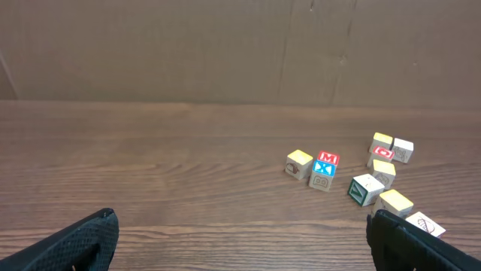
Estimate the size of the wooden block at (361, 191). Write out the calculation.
Physical span ≈ 4.1 cm
Opposite edges: (355, 200), (373, 177)
Span in pixels = √((373 - 355)² + (200 - 177)²) = 29 px
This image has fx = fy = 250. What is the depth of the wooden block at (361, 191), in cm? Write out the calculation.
Depth = focal length · physical span / span in pixels = 250 · 4.1 / 29 = 35.3 cm
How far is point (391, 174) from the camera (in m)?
0.350
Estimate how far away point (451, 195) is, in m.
0.361
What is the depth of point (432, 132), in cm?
53.3
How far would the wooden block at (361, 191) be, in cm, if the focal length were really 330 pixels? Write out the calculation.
Depth = focal length · physical span / span in pixels = 330 · 4.1 / 29 = 46.7 cm
